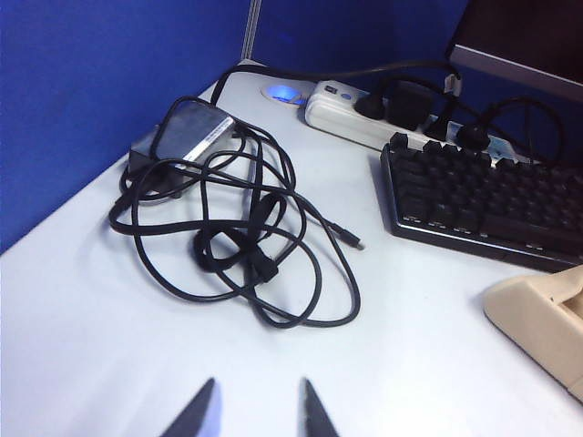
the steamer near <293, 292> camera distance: steamer not visible
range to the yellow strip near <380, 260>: not visible
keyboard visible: Y
